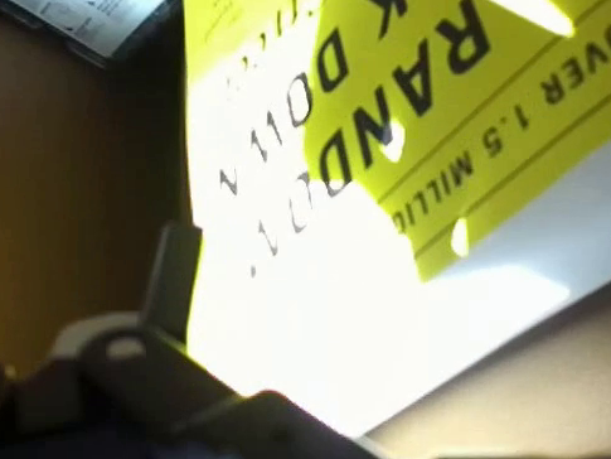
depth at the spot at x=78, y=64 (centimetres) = 44
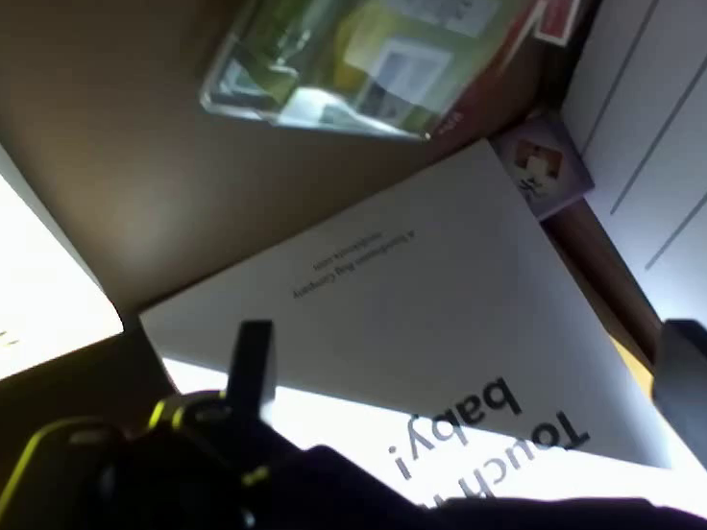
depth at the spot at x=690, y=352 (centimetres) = 15
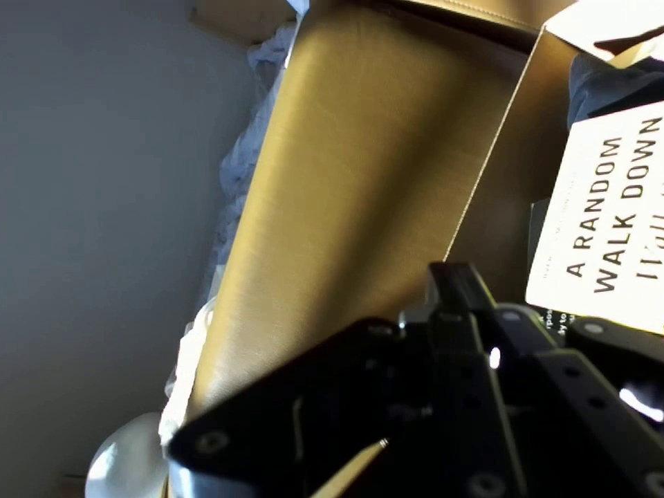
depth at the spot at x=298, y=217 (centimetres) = 49
